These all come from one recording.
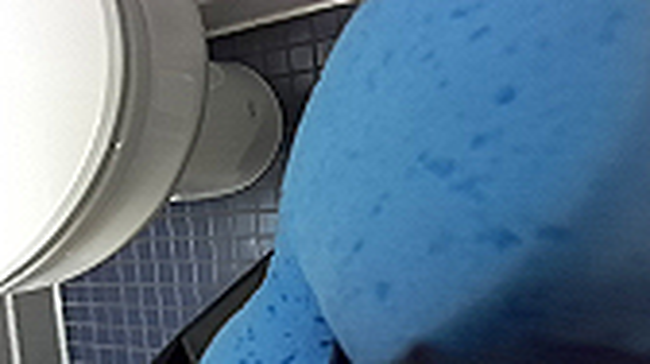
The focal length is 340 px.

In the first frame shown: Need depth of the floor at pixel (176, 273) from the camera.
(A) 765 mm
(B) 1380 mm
(A) 765 mm
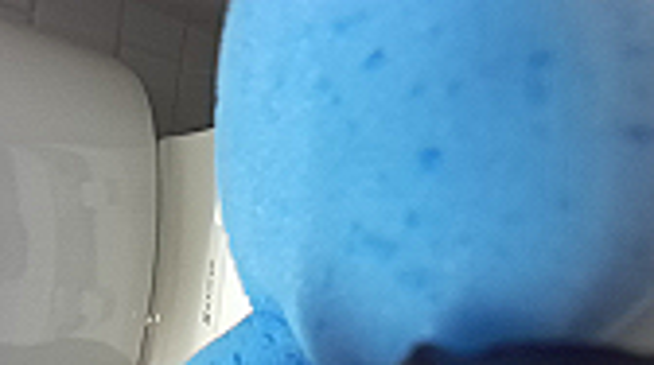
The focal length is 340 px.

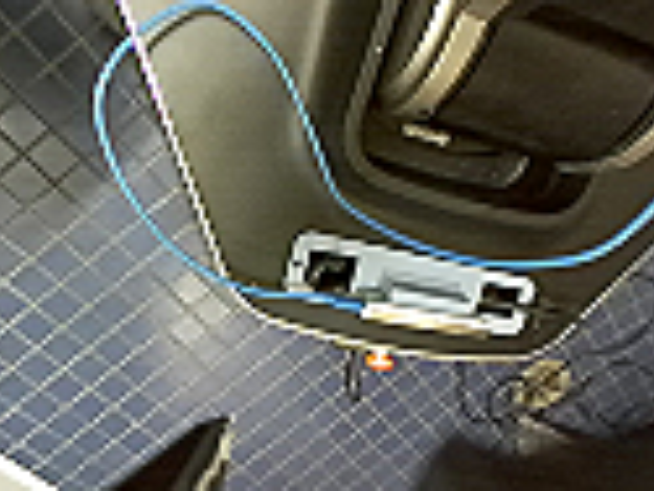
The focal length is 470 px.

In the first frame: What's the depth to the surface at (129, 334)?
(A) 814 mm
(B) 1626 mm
(A) 814 mm
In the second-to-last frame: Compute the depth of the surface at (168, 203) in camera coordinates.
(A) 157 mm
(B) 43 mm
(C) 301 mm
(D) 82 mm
(C) 301 mm
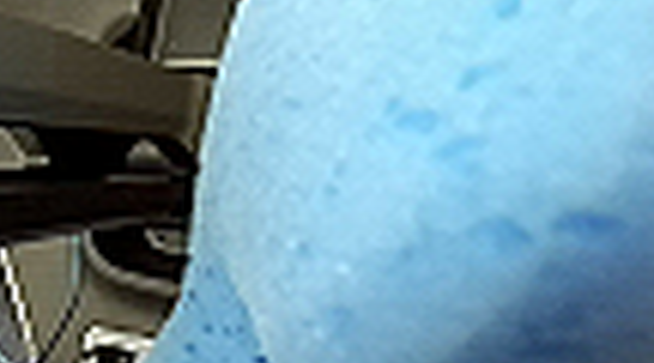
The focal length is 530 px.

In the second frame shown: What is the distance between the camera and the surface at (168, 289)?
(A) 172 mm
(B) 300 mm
(B) 300 mm
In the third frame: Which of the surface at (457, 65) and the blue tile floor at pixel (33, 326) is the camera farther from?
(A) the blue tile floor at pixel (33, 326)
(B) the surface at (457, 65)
(A) the blue tile floor at pixel (33, 326)
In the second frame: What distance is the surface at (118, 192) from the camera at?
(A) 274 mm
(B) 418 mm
(A) 274 mm
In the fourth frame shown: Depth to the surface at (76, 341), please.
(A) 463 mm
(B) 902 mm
(A) 463 mm
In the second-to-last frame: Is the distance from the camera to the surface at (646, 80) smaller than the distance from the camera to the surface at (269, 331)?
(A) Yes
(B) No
(A) Yes
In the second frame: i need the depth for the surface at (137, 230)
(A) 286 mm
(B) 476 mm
(A) 286 mm
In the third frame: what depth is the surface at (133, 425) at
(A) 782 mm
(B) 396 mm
(A) 782 mm
